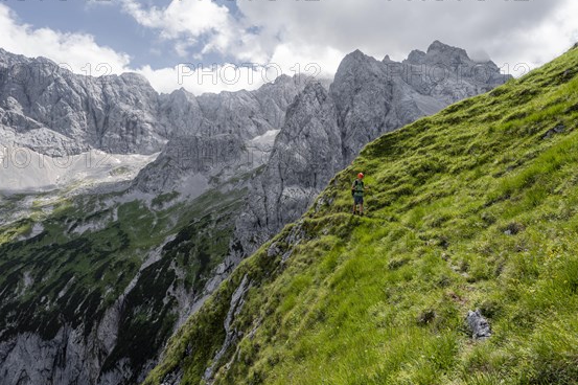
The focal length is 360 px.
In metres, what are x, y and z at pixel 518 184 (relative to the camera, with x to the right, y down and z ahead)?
(9.72, -0.33, 15.29)

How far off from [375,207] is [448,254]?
1056cm

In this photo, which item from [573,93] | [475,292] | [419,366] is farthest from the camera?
[573,93]

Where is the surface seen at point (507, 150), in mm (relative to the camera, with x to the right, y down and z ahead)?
(12370, -2402, 20432)

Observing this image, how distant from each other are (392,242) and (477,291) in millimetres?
7652

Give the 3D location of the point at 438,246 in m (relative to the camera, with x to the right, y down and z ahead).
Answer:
(6.44, 2.32, 15.55)

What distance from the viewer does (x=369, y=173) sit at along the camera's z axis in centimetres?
3154

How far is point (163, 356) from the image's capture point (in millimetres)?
37617

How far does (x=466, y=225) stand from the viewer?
15.8 metres

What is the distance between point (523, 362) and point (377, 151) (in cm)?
3072

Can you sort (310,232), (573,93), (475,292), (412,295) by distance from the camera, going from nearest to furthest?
1. (475,292)
2. (412,295)
3. (573,93)
4. (310,232)

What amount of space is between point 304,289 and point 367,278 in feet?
17.7

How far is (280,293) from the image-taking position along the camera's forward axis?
22.3 meters

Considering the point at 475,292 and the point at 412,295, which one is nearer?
the point at 475,292

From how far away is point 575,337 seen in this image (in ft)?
17.1

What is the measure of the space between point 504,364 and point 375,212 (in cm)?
1792

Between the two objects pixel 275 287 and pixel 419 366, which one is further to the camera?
pixel 275 287

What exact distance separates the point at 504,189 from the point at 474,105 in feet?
65.6

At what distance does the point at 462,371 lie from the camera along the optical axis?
6.35 metres

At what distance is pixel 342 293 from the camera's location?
16.0 metres

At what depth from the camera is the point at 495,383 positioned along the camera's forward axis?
18.2 feet

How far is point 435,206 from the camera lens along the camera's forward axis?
19802mm

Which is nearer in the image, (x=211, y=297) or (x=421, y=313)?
(x=421, y=313)
